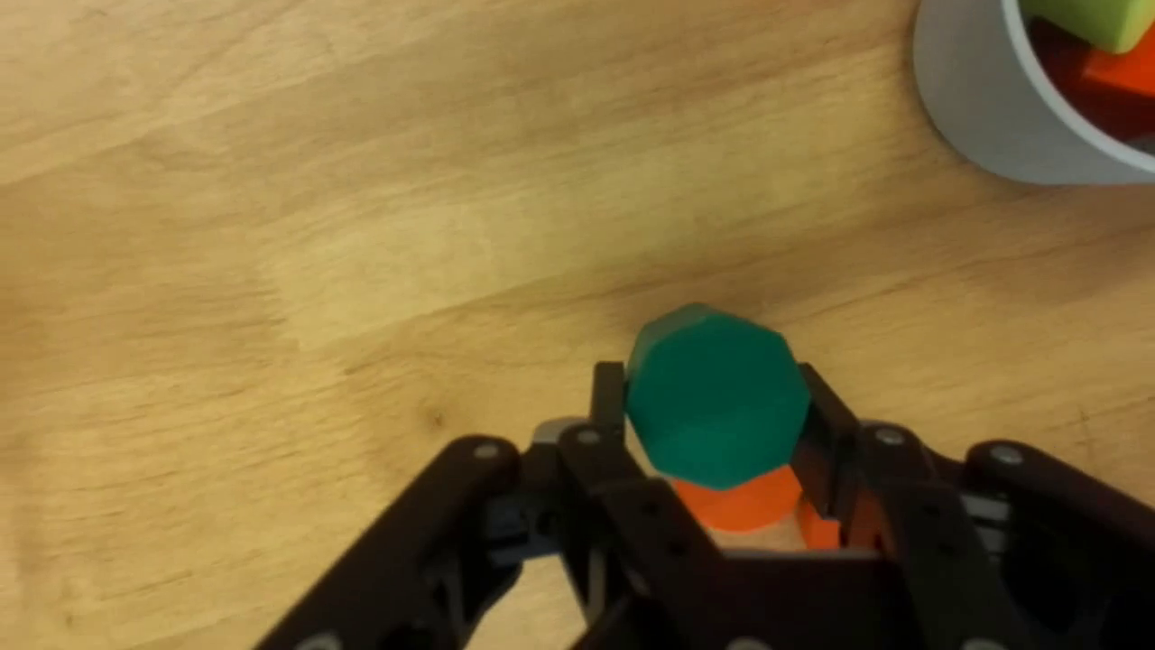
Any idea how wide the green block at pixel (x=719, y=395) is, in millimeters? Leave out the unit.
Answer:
41
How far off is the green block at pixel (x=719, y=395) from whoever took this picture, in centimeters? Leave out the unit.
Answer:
14.9
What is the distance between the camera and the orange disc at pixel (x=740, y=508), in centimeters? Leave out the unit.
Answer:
18.7
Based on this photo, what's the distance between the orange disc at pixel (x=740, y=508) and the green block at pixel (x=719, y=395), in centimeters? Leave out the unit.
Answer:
5.4
